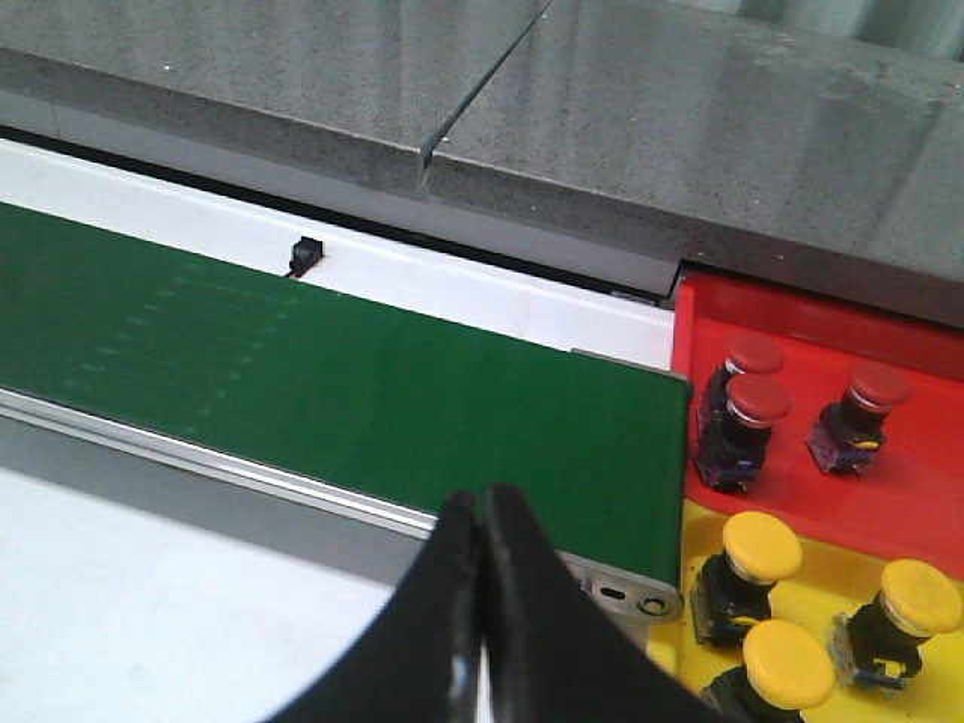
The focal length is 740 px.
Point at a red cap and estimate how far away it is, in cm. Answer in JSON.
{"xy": [750, 353], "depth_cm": 47.5}
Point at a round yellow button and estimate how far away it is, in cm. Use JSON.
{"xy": [788, 666], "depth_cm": 31.6}
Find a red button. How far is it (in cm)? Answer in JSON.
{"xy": [878, 383], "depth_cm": 46.6}
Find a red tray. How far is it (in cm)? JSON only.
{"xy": [901, 511], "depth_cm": 48.6}
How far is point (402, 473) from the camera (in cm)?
38.0
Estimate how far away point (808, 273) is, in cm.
57.4
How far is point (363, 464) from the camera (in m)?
0.38
